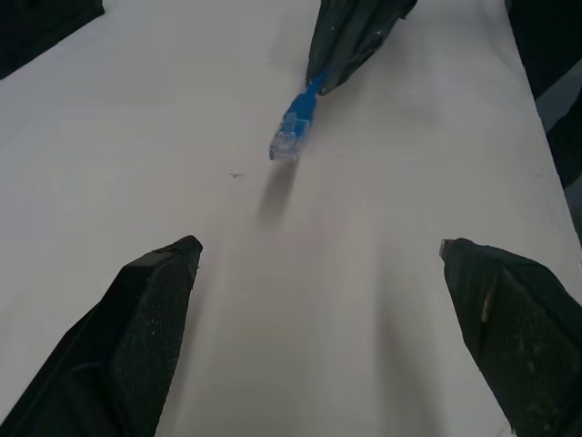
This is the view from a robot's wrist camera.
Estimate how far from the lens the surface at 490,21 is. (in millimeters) 294 mm
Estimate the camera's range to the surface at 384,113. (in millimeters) 215 mm
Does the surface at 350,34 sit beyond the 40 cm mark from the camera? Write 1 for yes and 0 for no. 0
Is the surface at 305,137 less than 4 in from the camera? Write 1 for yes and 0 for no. 0
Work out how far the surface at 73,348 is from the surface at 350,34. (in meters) 0.158 m
